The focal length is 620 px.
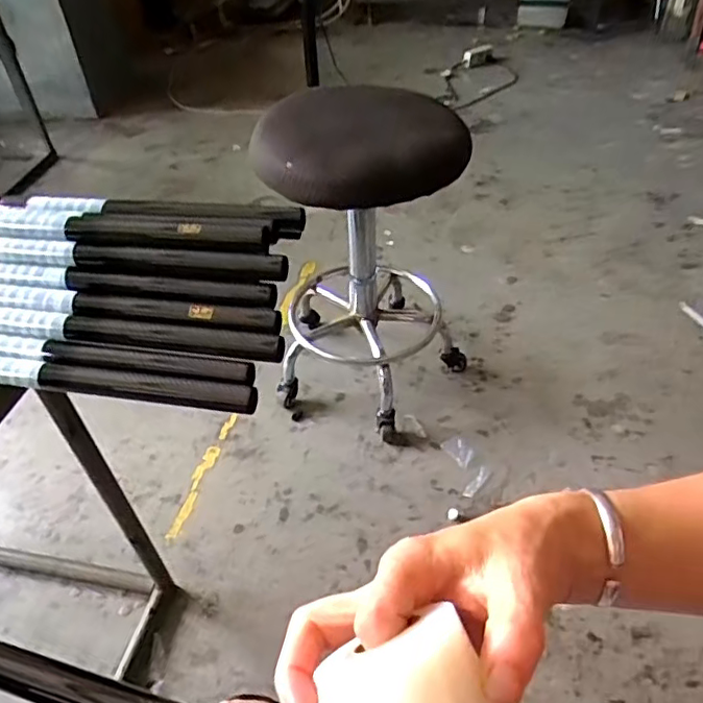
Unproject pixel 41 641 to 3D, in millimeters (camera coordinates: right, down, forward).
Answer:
(-453, 424, 901)

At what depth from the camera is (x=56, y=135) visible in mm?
2099

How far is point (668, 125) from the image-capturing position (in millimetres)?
1782

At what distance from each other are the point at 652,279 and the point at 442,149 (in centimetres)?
78.2

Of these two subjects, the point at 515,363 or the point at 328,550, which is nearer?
the point at 328,550

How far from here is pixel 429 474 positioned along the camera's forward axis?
1.052 meters

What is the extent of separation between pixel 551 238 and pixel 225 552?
1025mm

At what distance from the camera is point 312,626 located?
27.9 cm

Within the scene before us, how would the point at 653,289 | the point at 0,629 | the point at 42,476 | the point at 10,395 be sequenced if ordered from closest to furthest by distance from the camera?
the point at 10,395, the point at 0,629, the point at 42,476, the point at 653,289

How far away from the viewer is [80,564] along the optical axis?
93.9 cm

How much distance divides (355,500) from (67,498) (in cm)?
48.1

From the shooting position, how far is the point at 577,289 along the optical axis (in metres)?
1.371

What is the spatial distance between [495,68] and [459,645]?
90.26 inches

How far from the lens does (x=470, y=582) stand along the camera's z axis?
0.273m

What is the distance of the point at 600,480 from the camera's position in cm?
103.5

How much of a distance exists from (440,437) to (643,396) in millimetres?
389

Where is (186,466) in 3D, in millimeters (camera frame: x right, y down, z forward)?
(-291, 203, 1087)

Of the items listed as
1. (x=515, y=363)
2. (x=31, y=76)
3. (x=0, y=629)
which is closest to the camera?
(x=0, y=629)

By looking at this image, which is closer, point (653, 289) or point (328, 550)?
point (328, 550)

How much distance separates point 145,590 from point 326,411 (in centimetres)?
43.5

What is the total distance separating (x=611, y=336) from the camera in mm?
1277

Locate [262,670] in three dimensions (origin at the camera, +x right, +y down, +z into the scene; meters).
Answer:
(-0.121, 0.434, 0.841)

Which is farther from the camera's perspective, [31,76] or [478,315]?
[31,76]
